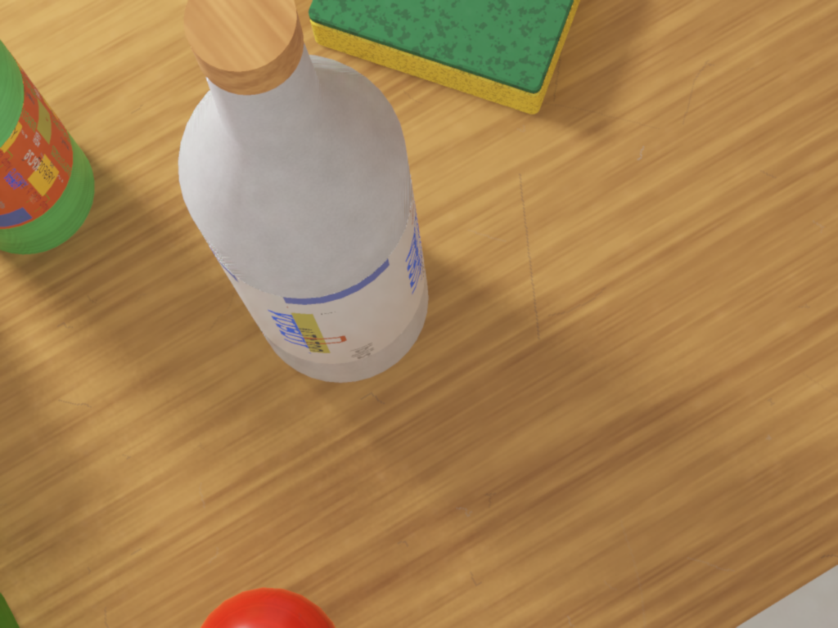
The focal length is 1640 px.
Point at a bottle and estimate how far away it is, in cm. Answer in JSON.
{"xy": [303, 192], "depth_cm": 50.6}
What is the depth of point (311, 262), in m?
0.533
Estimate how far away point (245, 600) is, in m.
0.650
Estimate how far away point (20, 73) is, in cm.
63.0
